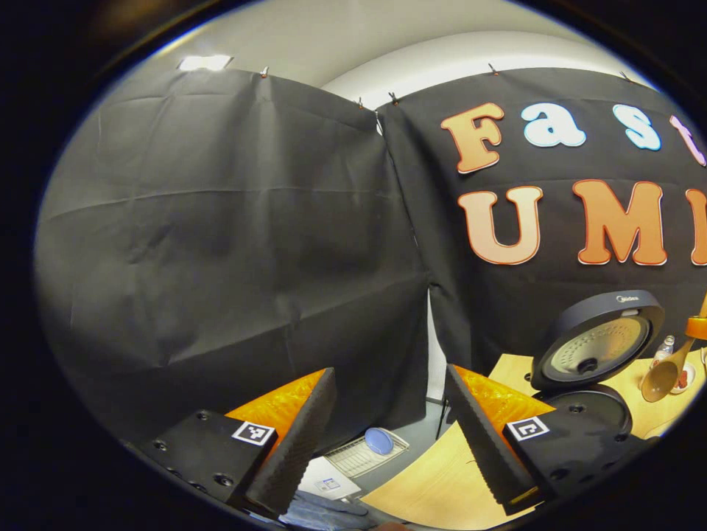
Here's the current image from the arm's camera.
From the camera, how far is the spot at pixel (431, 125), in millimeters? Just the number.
839
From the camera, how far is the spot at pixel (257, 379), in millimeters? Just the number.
477
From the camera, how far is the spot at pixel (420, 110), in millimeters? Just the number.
853
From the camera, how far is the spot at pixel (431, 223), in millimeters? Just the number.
976
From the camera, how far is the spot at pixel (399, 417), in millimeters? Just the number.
1102
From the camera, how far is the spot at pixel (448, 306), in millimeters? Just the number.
1018
